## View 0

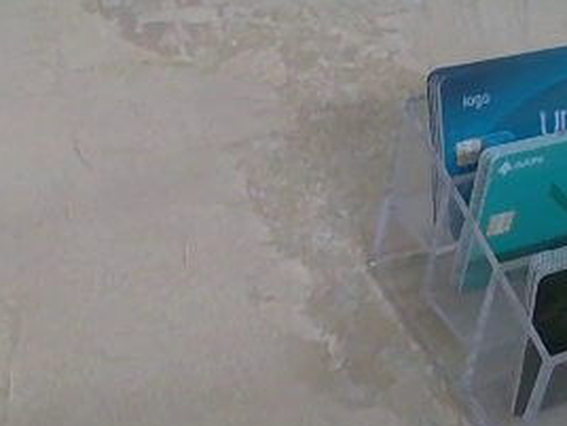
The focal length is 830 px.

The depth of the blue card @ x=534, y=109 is 31.6 centimetres.
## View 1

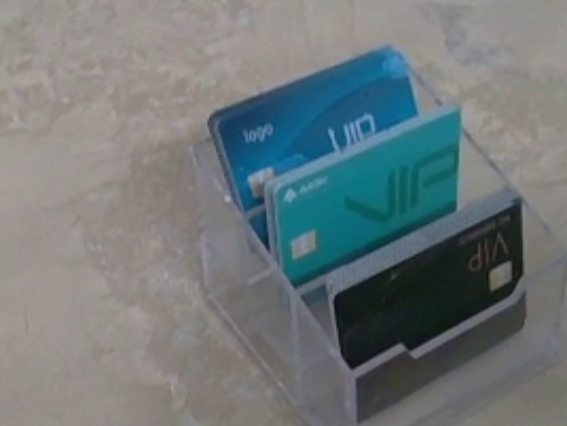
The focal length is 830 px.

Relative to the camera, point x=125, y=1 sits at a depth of 46.5 centimetres.
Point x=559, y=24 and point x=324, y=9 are 13.0 centimetres apart.
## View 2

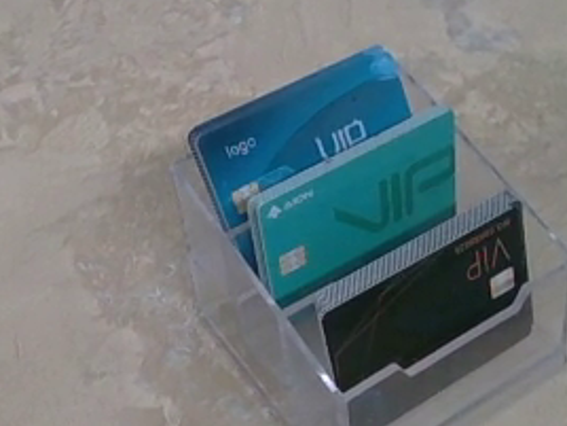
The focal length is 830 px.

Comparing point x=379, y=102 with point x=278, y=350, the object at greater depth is point x=379, y=102.
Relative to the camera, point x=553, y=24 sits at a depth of 46.5 centimetres.
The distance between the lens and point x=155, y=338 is 31.6 centimetres.
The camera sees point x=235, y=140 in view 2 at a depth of 29.2 centimetres.
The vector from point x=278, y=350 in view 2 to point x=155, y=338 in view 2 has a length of 6.3 centimetres.
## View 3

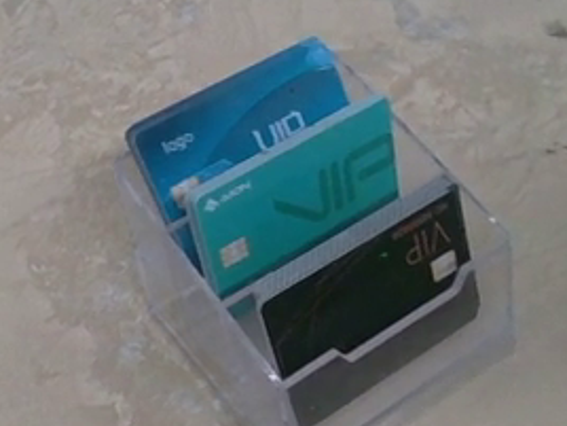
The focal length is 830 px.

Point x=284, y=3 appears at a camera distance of 46.4 centimetres.
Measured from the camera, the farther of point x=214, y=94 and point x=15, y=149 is point x=15, y=149.
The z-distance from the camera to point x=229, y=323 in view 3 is 26.5 centimetres.
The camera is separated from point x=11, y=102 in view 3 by 40.3 centimetres.
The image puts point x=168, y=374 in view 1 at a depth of 30.8 centimetres.
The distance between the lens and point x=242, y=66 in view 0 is 39.5 centimetres.
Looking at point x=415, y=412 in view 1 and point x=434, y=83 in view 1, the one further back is point x=434, y=83 in view 1.
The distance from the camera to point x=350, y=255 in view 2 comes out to 30.8 centimetres.
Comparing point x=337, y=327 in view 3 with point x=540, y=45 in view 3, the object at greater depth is point x=540, y=45 in view 3.
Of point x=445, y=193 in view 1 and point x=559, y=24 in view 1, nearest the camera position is point x=445, y=193 in view 1.
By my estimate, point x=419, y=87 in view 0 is 41.6 centimetres from the camera.
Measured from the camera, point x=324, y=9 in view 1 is 48.1 centimetres away.
